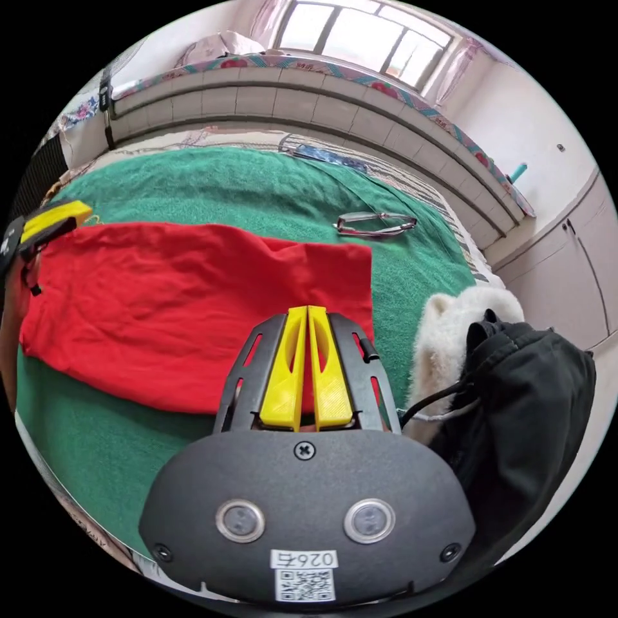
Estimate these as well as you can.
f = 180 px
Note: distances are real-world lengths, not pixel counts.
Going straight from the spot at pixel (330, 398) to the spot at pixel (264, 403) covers 2.6cm.
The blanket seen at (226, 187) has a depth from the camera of 22.4cm.
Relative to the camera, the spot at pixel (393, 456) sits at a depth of 4.1cm.
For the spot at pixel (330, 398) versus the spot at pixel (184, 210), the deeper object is the spot at pixel (184, 210).
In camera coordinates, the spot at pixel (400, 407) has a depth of 16.7cm.
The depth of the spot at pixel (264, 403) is 6.4cm.
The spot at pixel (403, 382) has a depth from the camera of 17.9cm.
